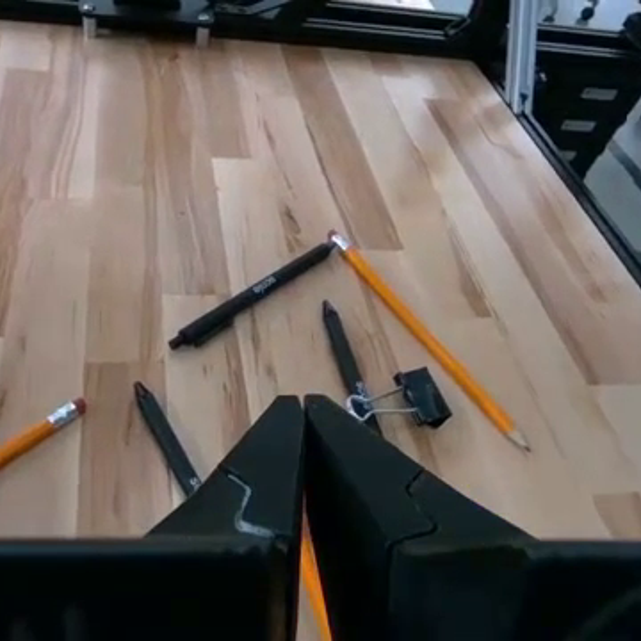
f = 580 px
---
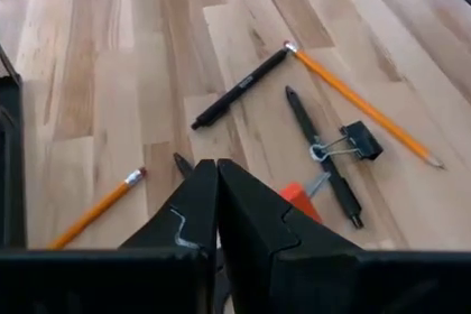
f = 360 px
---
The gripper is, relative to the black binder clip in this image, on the left.
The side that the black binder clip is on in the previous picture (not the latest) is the right.
